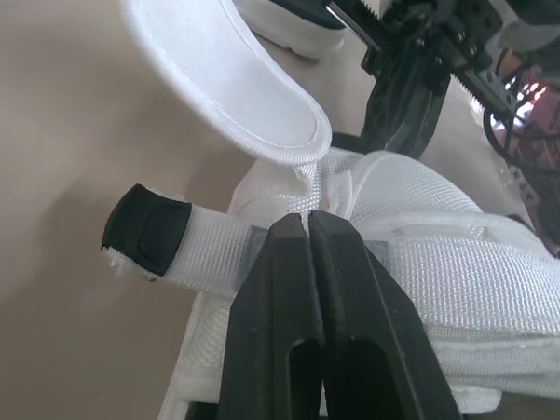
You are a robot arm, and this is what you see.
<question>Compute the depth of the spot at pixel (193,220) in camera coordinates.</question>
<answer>3.9 inches</answer>
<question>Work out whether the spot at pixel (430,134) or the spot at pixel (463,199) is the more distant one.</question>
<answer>the spot at pixel (430,134)</answer>
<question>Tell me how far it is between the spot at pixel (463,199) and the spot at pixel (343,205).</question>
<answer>1.8 inches</answer>
